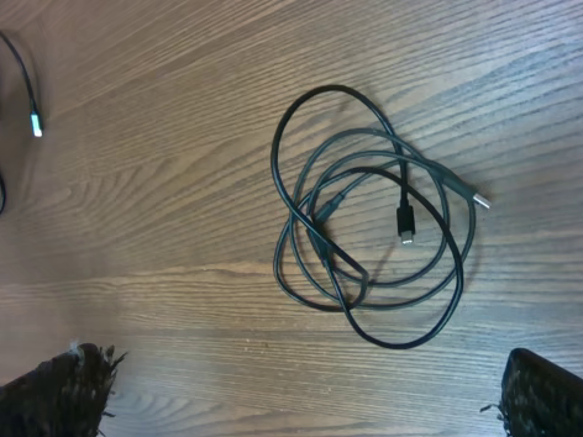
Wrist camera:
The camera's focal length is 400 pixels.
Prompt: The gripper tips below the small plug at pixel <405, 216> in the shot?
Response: Yes.

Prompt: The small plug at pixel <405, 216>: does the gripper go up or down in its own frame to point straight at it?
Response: It's down in the gripper's frame.

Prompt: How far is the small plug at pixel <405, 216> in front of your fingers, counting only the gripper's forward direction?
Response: Roughly 20.7 centimetres.

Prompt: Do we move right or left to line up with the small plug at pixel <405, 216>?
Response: I'm going with right.

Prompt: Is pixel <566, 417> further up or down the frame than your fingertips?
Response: Pixel <566, 417> is further down in the frame.

